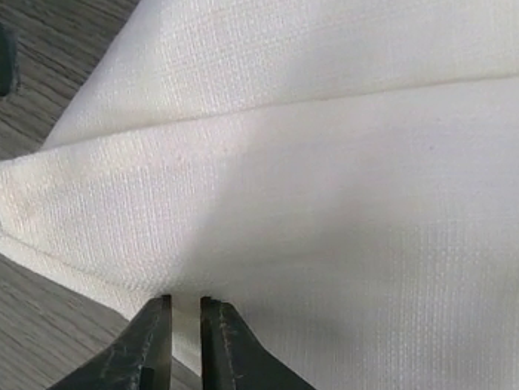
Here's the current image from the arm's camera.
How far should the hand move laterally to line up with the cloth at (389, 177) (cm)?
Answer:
4.5cm to the right
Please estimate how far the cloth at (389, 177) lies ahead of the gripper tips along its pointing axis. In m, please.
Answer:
around 0.012m
